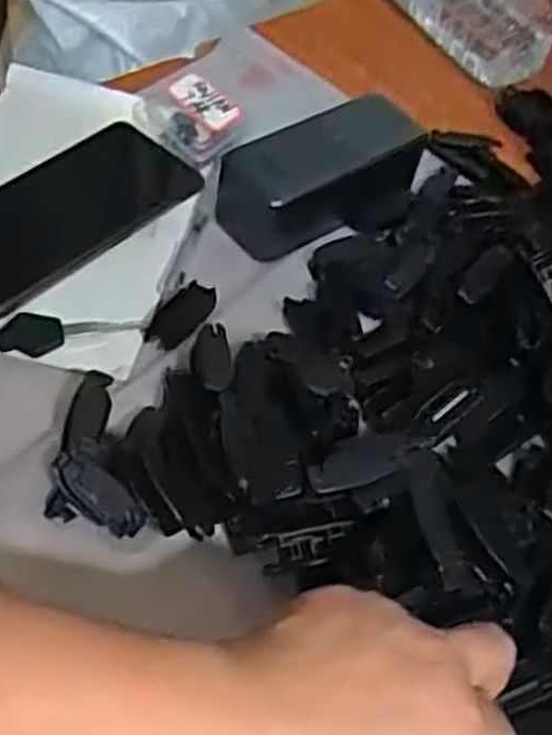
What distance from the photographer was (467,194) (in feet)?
1.805

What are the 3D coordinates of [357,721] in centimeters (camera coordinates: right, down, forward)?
(2.5, 11.0, 26.4)

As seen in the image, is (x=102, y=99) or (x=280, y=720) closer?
(x=280, y=720)

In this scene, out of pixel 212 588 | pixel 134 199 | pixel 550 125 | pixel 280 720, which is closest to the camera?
pixel 280 720

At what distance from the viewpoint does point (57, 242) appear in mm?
489

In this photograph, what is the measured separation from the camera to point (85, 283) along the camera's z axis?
1.574 ft

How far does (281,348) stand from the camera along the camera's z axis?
1.522 ft

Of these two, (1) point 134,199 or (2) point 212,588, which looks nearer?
(2) point 212,588

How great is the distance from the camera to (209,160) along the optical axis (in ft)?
1.798

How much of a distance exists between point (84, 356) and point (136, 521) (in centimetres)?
10.7

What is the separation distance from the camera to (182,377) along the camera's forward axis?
0.439m

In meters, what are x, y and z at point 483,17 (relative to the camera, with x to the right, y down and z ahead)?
(0.152, -0.257, 0.659)

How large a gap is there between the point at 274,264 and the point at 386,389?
4.38 inches

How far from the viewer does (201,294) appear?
0.486 m

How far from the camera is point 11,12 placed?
1.192 m

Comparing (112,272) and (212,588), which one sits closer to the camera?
(212,588)

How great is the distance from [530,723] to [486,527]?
0.275 ft

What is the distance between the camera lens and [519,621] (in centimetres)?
36.8

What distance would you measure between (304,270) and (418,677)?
0.289 metres

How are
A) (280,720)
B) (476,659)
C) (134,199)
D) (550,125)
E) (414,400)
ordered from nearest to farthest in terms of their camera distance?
(280,720) → (476,659) → (414,400) → (134,199) → (550,125)

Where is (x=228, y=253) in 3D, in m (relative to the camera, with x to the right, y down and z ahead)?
(-0.029, -0.068, 0.521)

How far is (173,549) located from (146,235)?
195mm

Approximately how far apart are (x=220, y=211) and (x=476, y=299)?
16.3 cm
